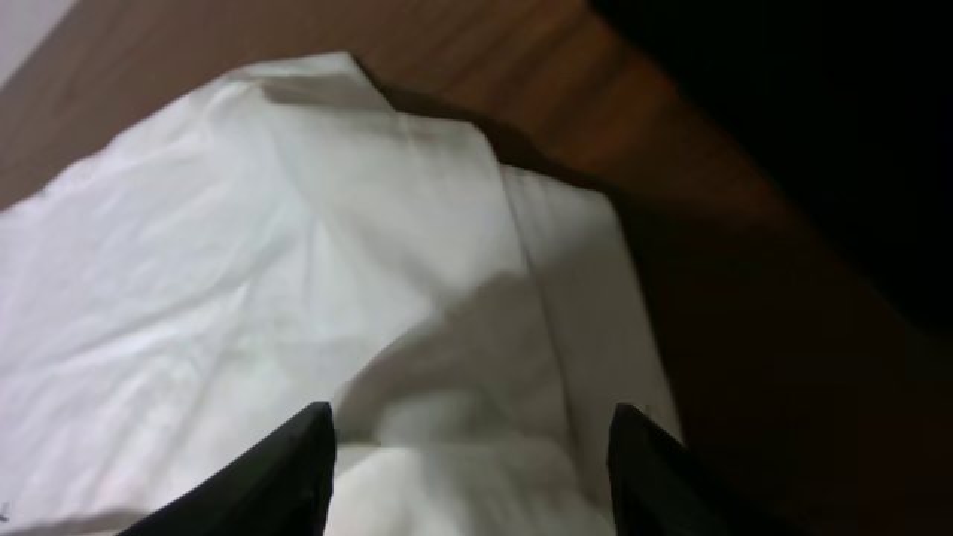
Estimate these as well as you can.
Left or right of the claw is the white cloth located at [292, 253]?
left
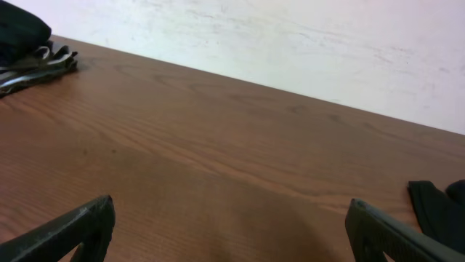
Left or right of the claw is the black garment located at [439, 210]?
right
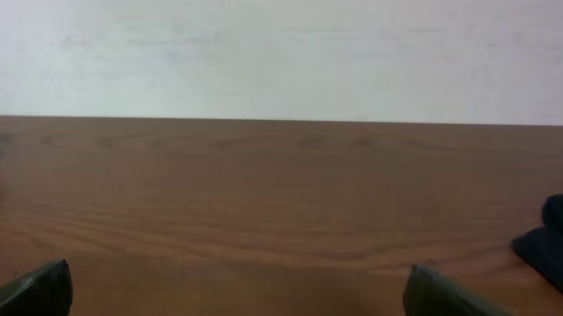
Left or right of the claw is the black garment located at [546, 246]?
right
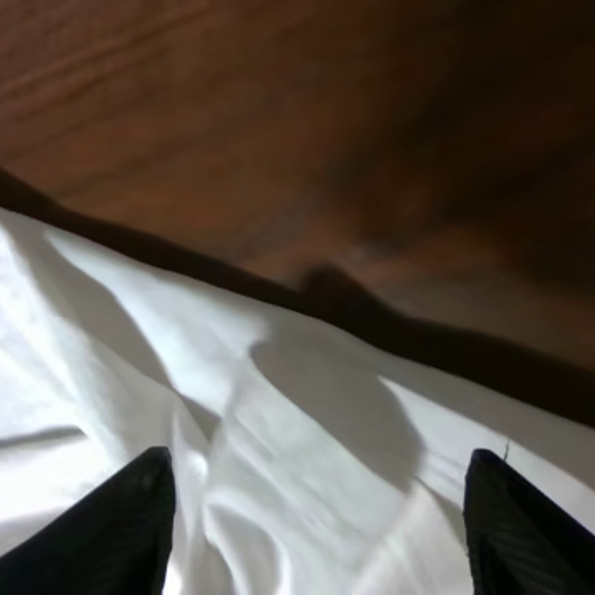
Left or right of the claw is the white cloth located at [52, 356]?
left
